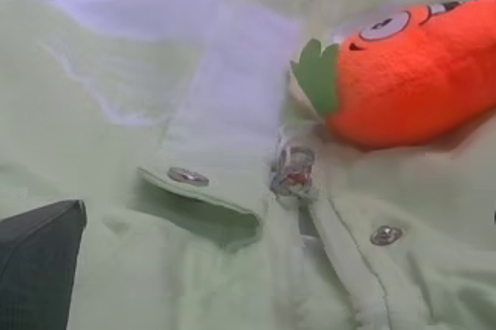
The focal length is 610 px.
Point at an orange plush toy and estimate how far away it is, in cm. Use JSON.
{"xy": [427, 69], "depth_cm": 21.1}
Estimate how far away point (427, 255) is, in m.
0.171
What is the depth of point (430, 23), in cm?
22.0
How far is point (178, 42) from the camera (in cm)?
26.6
